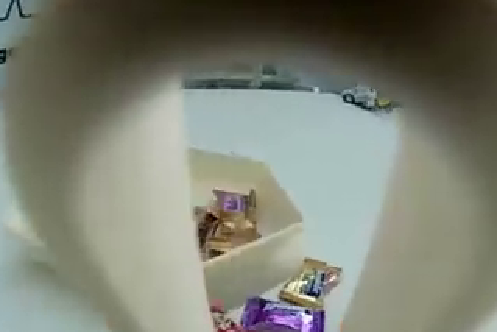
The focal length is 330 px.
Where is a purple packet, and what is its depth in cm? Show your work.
Position in the image: (289, 321)
Opposite edges: (243, 312), (323, 329)
Apparent span = sqrt((323 - 243)**2 + (329 - 312)**2) = 82 px
Actual span ~ 4.3 cm
Distance from the camera = focal length * actual span / apparent span = 330 * 4.3 / 82 = 17.3 cm
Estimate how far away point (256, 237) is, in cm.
21.0
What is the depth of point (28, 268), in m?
0.177
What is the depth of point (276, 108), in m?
0.763
